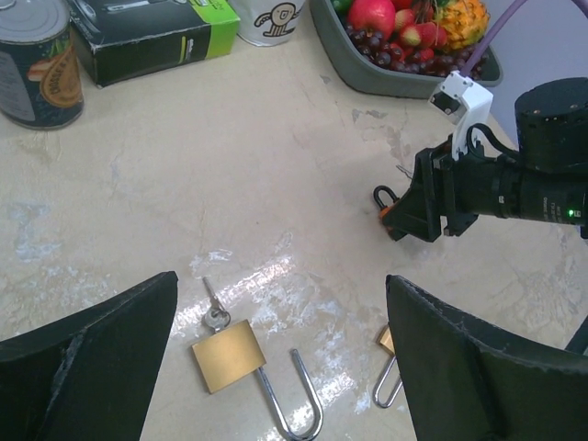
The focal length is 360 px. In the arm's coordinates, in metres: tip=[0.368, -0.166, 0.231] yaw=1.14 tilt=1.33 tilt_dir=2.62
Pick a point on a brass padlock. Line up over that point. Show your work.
Brass padlock: pixel (230, 354)
Going straight down, the gripper lands at: (208, 347)
Gap right in the image ≈ 0.020 m
Gap up in the image ≈ -0.004 m
Image right, in the arm's axes = (cos(yaw), sin(yaw)) = (cos(1.14), sin(1.14)) = (0.418, 0.909)
Image up, in the arm's axes = (-sin(yaw), cos(yaw)) = (-0.909, 0.418)
Move = gap right × image right + gap up × image up = 0.020 × (0.418, 0.909) + (-0.004) × (-0.909, 0.418) = (0.012, 0.017) m
Goal = tip + move = (0.368, -0.166) + (0.012, 0.017) = (0.380, -0.149) m
Length of the move = √(0.012² + 0.017²) = 0.021 m
Lined up before moving (within 0.02 m)? 0.021 ≥ 0.02, so no
